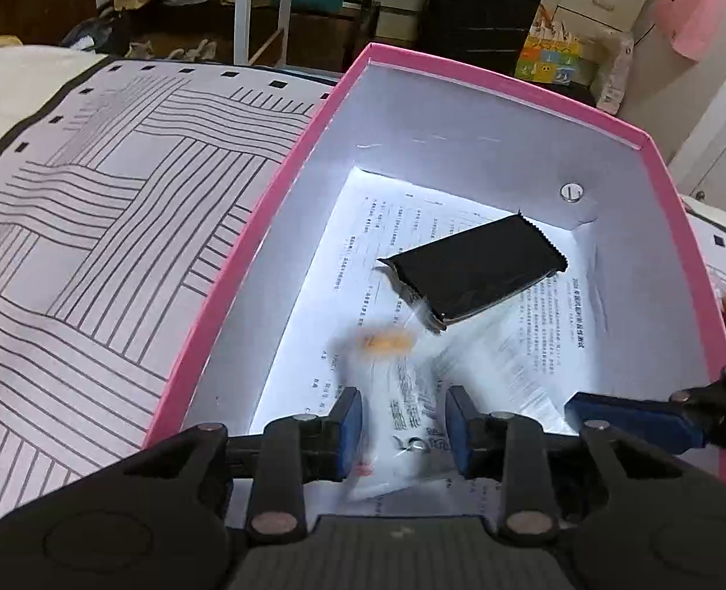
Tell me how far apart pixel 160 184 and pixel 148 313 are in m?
0.11

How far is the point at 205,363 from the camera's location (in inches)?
5.02

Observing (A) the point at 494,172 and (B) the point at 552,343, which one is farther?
(A) the point at 494,172

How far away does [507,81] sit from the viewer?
0.24m

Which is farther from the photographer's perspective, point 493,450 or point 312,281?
point 312,281

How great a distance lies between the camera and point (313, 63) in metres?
1.16

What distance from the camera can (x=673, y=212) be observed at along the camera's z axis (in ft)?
0.65

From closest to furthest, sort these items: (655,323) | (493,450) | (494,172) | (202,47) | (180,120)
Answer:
(493,450) < (655,323) < (494,172) < (180,120) < (202,47)

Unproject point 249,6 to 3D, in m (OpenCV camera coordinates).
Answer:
(-0.231, -0.553, 0.684)

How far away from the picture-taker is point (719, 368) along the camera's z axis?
139mm

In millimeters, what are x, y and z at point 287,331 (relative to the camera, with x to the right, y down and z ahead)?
(-42, 21, 241)

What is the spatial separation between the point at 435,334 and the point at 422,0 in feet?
4.86

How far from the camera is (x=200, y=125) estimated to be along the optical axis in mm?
327

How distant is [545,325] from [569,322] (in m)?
0.02

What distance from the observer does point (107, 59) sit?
409 mm

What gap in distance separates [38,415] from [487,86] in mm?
330

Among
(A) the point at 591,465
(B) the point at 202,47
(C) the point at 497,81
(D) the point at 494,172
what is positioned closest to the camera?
(A) the point at 591,465

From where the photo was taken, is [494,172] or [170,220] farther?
[494,172]

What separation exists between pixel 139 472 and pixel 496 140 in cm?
28.2

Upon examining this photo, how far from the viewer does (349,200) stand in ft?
1.00

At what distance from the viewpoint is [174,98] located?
1.148 ft

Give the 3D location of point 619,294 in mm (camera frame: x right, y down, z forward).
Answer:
(163, 0, 244)

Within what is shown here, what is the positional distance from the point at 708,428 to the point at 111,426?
0.869ft
